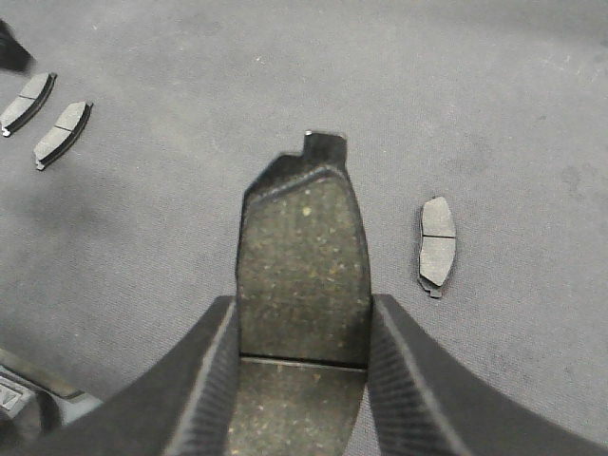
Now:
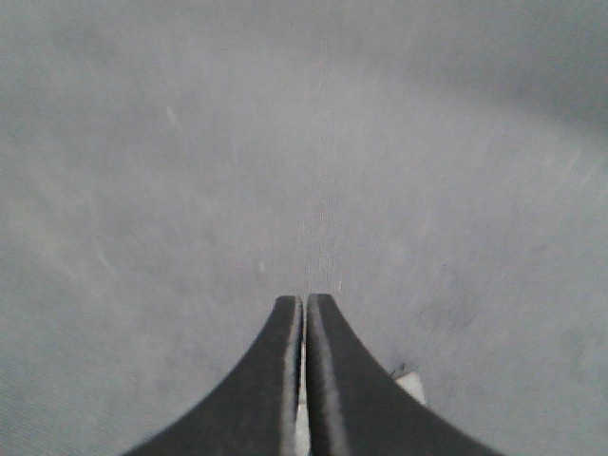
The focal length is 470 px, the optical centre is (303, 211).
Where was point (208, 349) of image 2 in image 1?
hidden
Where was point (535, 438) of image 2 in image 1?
[541, 238]
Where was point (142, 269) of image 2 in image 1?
[243, 149]
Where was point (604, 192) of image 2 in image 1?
[596, 75]
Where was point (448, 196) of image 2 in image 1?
[467, 88]
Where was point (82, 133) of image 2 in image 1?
[197, 72]
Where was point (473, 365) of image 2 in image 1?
[489, 194]
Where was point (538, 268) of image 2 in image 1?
[541, 129]
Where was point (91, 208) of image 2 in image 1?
[207, 116]
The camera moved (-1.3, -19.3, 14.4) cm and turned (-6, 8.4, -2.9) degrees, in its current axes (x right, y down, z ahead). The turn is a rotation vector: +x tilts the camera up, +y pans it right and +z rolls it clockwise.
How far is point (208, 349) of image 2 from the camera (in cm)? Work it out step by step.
In image 1: hidden, so can't triangulate
Depth ≈ 38.9 cm
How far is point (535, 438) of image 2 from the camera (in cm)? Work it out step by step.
In image 1: (541, 238)
Lens distortion: small
Without the rotation = (541, 238) rotated by (6, -8.4, 2.9) degrees = (459, 198)
Disparity in y = 198 - 438 = -240 px
Pixels from centre = 198 - 211 = -13 px
Depth = (focal length × move down - pixels from centre × move ahead) / disparity = (470 × (-19.3) - (-13) × 14.4) / (-240) = (-9071 - (-187.2)) / (-240) = -8883.8 / (-240) = 37.0 cm
